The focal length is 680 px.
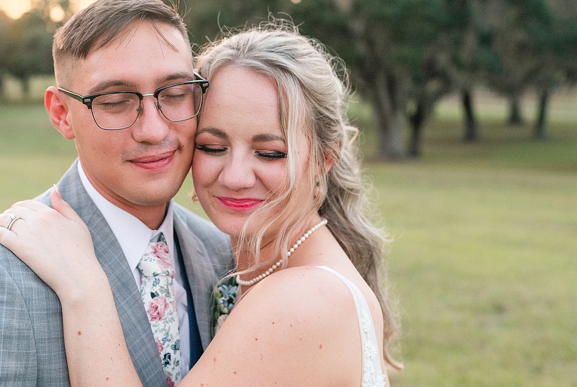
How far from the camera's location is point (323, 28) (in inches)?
973

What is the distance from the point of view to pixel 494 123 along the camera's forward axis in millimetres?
53399

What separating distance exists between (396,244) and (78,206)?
1068 centimetres

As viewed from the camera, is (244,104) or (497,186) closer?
(244,104)

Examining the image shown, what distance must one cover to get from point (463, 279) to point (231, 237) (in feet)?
27.5

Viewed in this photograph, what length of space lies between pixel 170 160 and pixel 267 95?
0.44 meters

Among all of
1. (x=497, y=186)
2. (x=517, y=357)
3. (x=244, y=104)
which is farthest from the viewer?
(x=497, y=186)

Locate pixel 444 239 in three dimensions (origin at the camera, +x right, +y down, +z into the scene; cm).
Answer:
(293, 85, 1341)

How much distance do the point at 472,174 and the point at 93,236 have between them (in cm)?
2397

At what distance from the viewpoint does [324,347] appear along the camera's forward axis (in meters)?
2.28

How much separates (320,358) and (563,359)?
6442 millimetres

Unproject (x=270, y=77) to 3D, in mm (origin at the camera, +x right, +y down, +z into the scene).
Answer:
(-67, -435, 2532)

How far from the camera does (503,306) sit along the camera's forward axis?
375 inches

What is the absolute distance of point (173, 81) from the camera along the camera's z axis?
245 cm

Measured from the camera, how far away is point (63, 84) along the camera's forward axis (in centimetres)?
250

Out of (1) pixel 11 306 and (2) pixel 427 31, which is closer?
(1) pixel 11 306

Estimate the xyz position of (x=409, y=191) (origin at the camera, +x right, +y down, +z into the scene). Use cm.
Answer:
(346, -9, 2024)

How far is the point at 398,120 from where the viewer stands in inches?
1191

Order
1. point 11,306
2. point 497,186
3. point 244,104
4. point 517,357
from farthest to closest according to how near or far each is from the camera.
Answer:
point 497,186, point 517,357, point 244,104, point 11,306

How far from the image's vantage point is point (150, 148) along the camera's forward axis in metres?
2.47

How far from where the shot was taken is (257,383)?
7.14 feet

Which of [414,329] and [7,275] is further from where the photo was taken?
[414,329]

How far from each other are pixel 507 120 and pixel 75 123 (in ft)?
179
